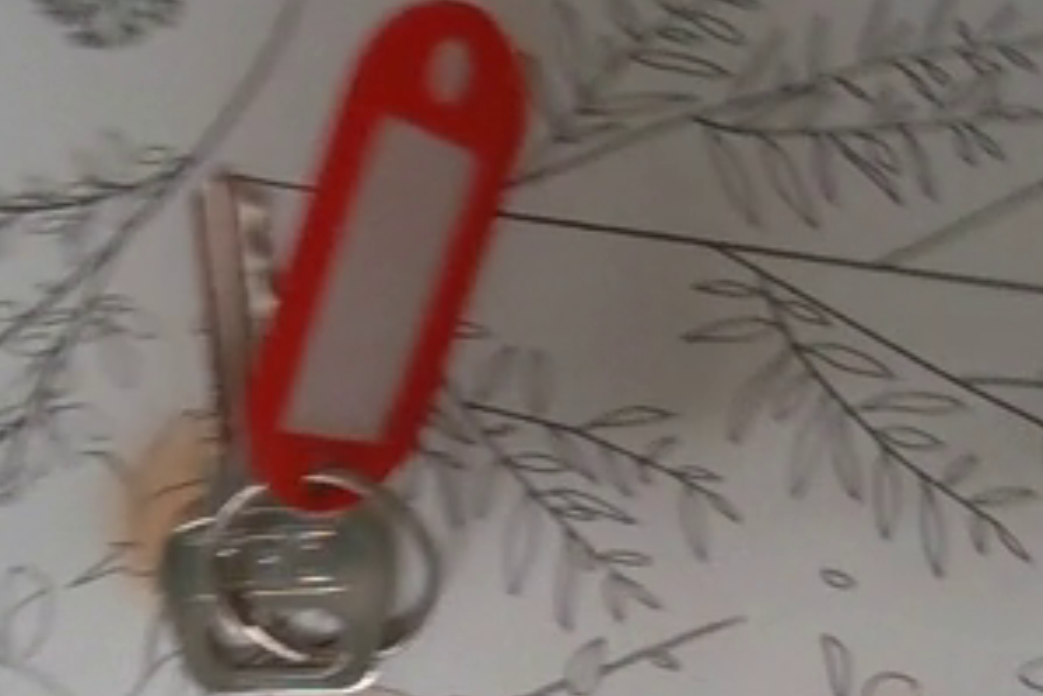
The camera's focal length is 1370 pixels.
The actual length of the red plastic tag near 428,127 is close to 2in.
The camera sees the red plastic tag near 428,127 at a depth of 5in.
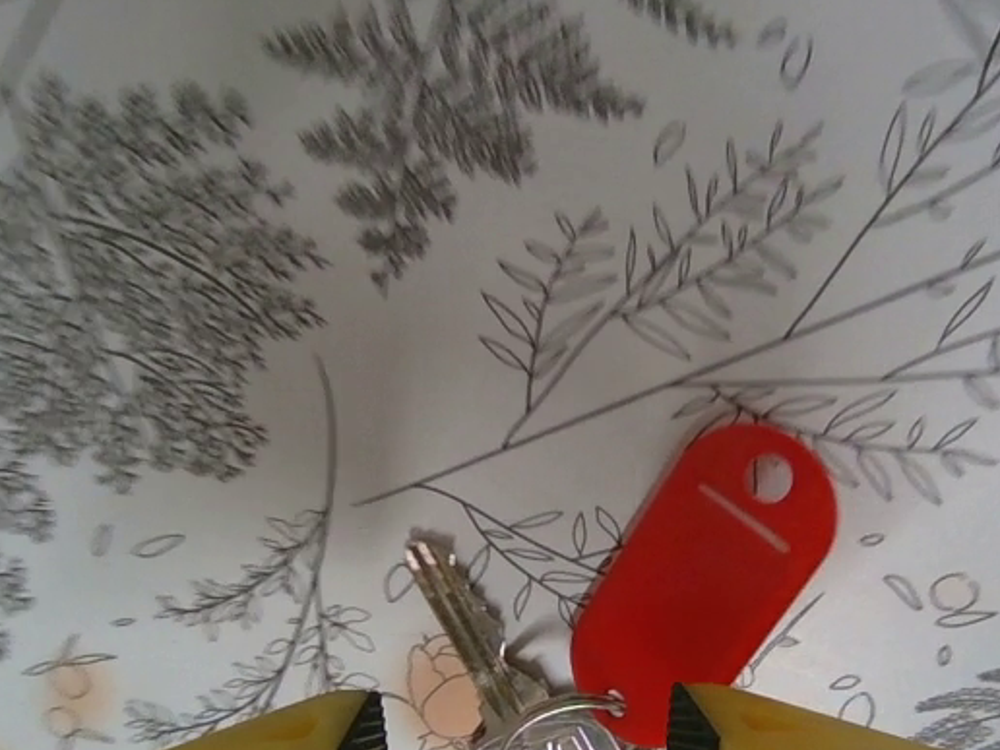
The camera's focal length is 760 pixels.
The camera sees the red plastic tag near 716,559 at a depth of 4in.
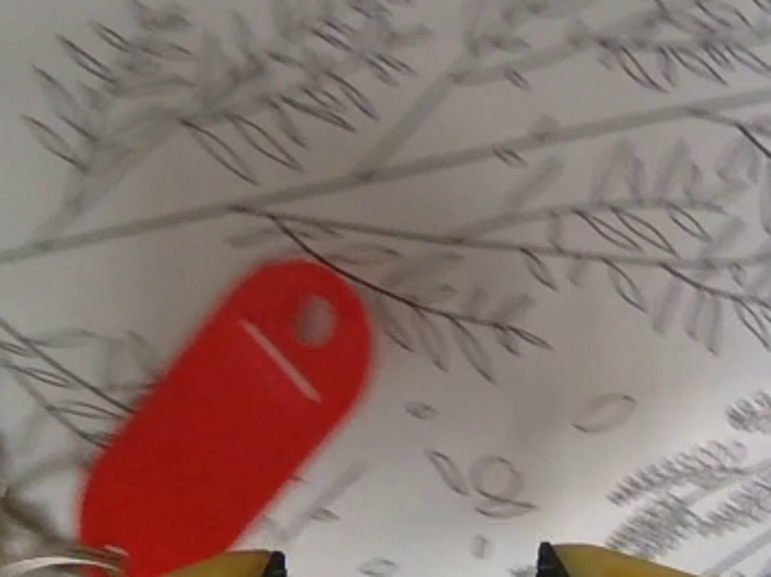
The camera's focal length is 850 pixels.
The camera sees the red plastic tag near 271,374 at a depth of 4in.
